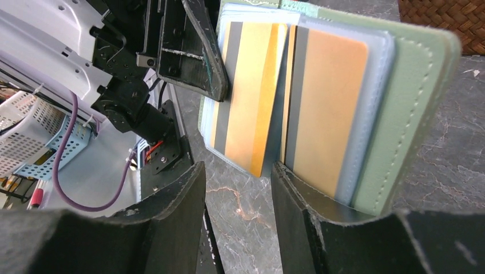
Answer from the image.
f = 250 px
tool tip to the basket at <457, 15>, distance please Answer: 25.4 centimetres
